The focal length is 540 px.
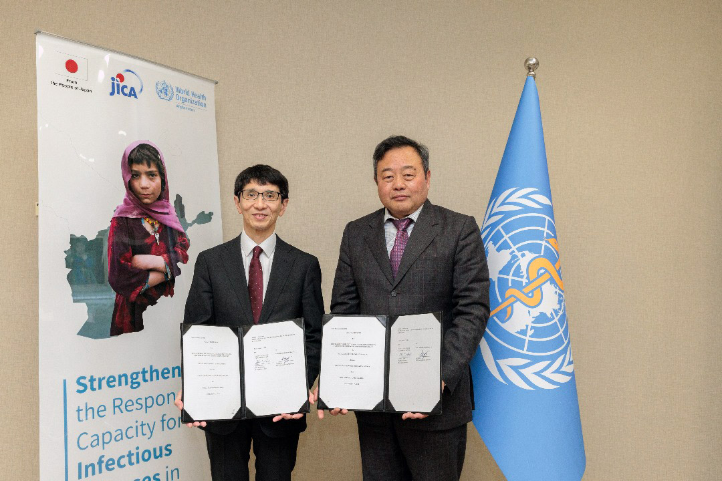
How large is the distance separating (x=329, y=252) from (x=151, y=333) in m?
1.14

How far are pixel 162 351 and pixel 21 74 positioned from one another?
146cm

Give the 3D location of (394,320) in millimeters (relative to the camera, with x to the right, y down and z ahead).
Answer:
(113, 267, 1812)

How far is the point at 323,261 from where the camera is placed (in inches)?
125

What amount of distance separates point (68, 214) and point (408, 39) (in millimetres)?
2091

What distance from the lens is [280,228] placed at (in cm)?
317

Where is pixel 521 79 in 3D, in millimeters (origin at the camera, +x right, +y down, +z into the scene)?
(925, -933, 3137)

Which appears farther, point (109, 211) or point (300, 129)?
point (300, 129)

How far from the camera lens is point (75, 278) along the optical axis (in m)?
2.14

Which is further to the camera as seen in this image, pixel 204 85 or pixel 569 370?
pixel 204 85

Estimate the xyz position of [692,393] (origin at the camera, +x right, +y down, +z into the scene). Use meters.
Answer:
(1.76, 0.82, 2.89)

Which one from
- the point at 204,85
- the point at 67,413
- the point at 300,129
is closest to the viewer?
the point at 67,413

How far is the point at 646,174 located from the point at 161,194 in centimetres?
253

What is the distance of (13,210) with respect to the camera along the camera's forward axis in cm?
251

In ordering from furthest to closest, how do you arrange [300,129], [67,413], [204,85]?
[300,129], [204,85], [67,413]

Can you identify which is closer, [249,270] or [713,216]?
[249,270]

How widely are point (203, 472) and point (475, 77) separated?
256 centimetres

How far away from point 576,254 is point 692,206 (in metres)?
0.65

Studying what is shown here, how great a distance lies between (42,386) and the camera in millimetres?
2043

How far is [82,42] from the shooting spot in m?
2.20

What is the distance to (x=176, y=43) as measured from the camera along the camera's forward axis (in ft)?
9.73

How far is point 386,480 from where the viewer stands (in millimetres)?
1955

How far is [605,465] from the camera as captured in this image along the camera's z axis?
9.67 ft
